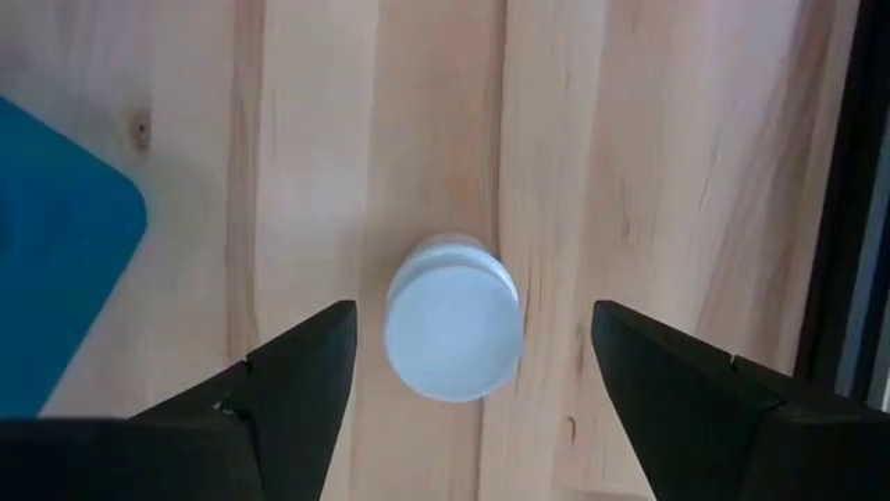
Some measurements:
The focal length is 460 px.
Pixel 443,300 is 0.07 metres above the table.
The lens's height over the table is 0.18 metres.
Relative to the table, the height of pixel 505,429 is 0.00 metres.
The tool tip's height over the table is 0.08 metres.
